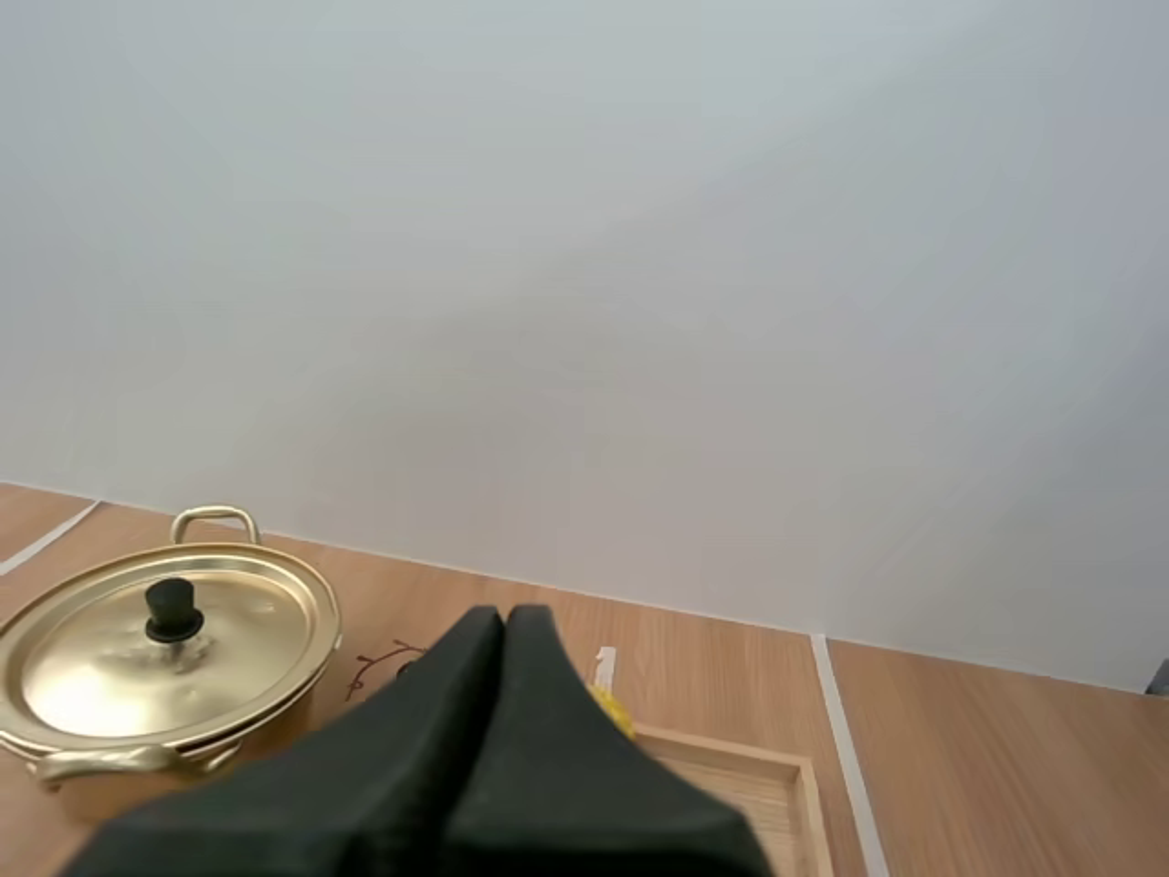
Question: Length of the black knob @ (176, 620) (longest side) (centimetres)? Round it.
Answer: 3 cm.

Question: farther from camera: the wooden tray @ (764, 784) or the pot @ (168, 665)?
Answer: The wooden tray.

